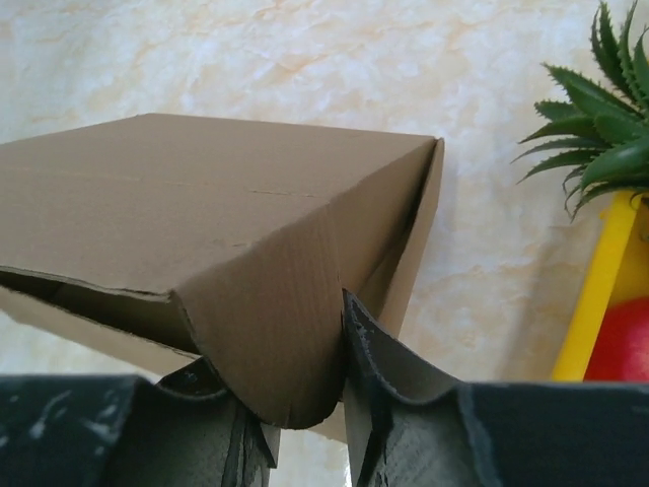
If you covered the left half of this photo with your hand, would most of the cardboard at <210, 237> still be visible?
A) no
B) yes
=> A) no
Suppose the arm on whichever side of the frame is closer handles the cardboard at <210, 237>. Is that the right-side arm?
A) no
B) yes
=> A) no
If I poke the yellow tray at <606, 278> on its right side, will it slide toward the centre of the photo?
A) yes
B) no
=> A) yes
